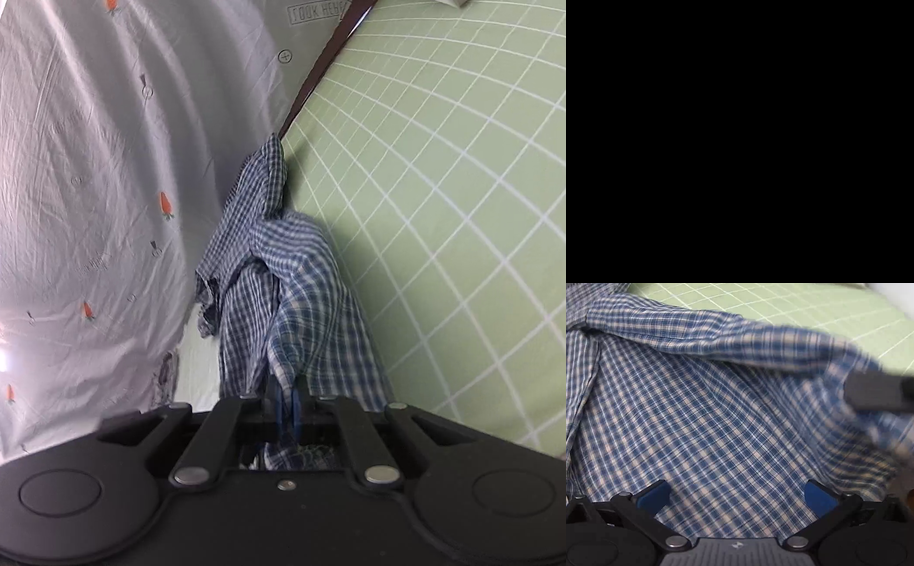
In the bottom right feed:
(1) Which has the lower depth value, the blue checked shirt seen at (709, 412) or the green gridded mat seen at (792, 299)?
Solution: the blue checked shirt
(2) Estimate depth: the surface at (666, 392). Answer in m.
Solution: 0.172 metres
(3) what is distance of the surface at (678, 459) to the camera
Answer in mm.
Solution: 144 millimetres
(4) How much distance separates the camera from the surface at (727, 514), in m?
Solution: 0.128 metres
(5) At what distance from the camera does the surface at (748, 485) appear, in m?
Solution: 0.139 metres
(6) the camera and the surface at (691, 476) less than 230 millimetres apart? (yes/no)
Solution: yes
